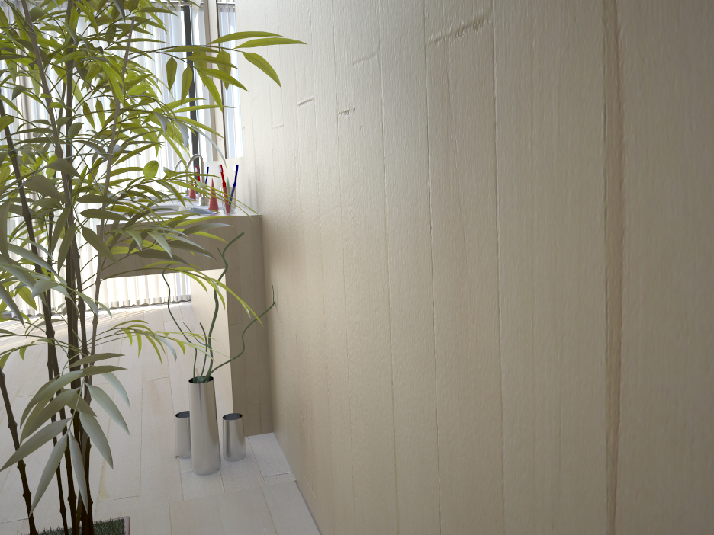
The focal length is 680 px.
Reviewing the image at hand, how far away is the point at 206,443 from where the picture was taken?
6.92 ft

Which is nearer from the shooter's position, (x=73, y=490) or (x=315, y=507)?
(x=73, y=490)

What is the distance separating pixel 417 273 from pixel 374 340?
0.26m

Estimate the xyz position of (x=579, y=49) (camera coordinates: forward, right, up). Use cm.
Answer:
(57, 19, 19)

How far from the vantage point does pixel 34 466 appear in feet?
7.33

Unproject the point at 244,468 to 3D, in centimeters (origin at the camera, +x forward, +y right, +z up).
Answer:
(216, -35, -63)

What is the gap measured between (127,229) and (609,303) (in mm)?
750

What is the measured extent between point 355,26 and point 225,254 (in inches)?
50.4

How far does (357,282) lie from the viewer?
4.19 ft

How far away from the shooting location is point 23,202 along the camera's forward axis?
1.11 meters

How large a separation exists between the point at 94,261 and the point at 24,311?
54 centimetres

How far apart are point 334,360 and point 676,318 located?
1.05 metres

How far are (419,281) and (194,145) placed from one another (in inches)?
158

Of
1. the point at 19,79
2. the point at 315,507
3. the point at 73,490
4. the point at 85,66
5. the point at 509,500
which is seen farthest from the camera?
the point at 19,79

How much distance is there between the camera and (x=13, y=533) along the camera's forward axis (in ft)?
6.02

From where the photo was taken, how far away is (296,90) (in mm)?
1640

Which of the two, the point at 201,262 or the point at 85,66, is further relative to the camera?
the point at 201,262

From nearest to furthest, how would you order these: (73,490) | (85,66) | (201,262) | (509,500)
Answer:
(509,500), (85,66), (73,490), (201,262)

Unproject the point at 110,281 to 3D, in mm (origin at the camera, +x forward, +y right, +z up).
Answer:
(4591, -1673, -94)

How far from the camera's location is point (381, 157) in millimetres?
1086

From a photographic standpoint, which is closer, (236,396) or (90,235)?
(90,235)

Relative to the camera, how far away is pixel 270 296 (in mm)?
2259

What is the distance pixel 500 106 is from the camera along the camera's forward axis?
71 centimetres
